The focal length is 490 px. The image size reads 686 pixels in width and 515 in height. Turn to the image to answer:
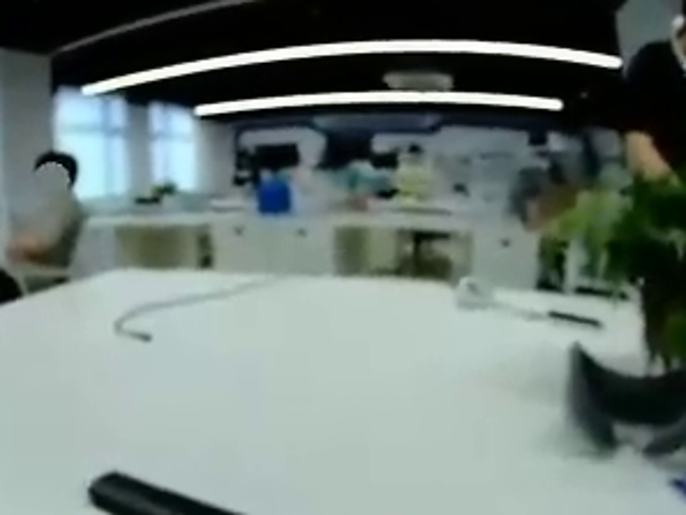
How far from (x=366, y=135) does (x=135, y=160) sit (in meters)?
2.61

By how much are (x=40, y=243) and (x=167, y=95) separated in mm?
3831

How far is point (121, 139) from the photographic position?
4941 mm

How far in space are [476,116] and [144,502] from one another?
18.423 feet

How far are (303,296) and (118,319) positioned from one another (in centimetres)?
37.0

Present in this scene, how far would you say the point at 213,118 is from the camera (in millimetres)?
5467

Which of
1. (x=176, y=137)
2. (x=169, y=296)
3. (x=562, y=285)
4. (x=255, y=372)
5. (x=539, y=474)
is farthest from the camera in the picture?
(x=176, y=137)

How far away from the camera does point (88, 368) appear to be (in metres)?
0.57

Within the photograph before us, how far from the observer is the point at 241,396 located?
523 mm

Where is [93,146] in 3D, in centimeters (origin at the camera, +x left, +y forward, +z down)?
(254.4, 459.6, -124.2)

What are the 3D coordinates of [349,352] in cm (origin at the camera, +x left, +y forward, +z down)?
(-1.2, 67.9, 13.1)

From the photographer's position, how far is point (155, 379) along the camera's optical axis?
552 mm

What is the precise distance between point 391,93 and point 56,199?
4.15 metres

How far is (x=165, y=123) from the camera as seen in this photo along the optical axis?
17.451 ft

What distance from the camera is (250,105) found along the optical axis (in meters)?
5.37

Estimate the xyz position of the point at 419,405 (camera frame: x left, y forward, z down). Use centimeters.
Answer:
(-8.8, 51.7, 15.7)

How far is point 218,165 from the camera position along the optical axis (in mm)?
5503

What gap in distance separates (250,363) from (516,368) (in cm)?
36.1

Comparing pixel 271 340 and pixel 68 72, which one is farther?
pixel 68 72

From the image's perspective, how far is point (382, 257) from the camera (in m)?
4.20

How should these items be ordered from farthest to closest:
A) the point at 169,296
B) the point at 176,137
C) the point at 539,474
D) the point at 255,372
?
the point at 176,137, the point at 169,296, the point at 255,372, the point at 539,474

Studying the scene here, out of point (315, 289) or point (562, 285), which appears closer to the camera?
point (315, 289)

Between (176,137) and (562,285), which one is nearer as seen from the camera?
(562,285)
